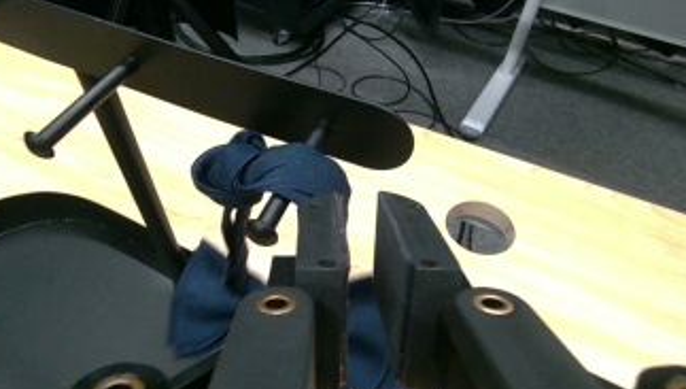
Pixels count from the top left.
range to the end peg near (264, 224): 3.6 inches
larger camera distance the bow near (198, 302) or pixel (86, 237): Pixel (86, 237)
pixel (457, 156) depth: 15.4 inches
